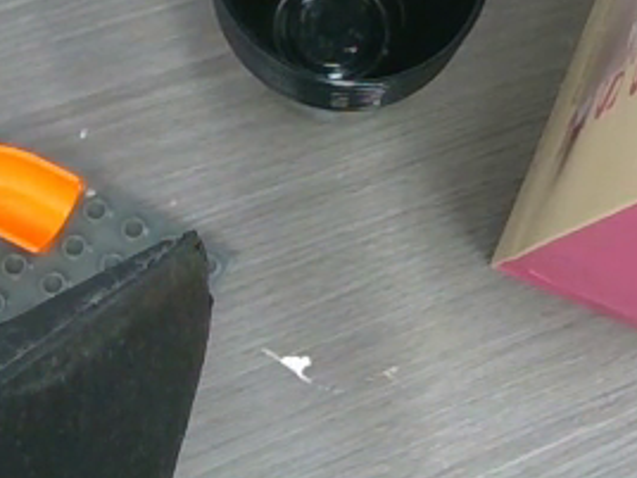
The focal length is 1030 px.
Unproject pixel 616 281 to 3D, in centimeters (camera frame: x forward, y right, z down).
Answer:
(33.6, 10.0, 1.5)

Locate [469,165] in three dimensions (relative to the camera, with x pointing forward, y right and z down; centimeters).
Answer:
(44.6, 6.7, -3.2)

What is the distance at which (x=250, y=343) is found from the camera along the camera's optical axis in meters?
0.438

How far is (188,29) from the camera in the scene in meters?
0.447

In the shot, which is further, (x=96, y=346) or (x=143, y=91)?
(x=143, y=91)

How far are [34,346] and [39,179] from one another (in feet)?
1.028

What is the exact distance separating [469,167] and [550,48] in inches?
2.64

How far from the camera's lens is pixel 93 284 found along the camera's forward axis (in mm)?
133

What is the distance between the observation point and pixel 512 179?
447mm

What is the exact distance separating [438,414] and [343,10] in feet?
0.565

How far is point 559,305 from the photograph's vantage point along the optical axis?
442 mm

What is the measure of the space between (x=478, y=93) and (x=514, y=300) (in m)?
0.092

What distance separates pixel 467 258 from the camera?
0.444 m

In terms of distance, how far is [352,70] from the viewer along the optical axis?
41.3cm

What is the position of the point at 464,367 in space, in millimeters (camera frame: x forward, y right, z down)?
(440, 63, 54)

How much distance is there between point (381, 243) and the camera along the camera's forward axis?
1.452ft

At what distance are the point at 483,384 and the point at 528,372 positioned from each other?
0.067 ft

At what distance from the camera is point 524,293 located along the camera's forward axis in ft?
1.454

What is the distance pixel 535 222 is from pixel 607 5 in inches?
4.43
